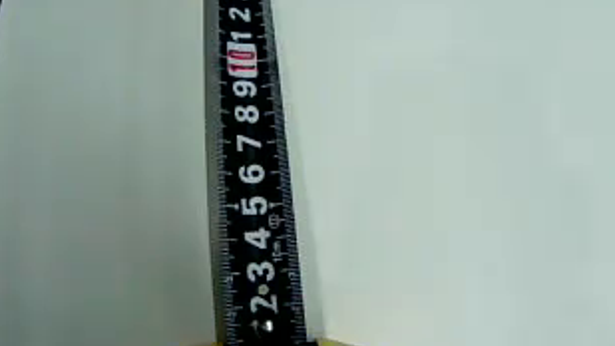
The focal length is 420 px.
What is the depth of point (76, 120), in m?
0.151
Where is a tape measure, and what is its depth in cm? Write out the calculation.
Pixel: (253, 213)
Edges: (210, 114), (282, 108)
Size in pixels = √((282 − 210)² + (114 − 108)²) = 72 px
Actual size ≈ 2.3 cm
Depth = focal length × actual size / size in pixels = 420 × 2.3 / 72 = 13.4 cm
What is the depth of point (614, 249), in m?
0.121
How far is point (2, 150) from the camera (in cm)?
15.0
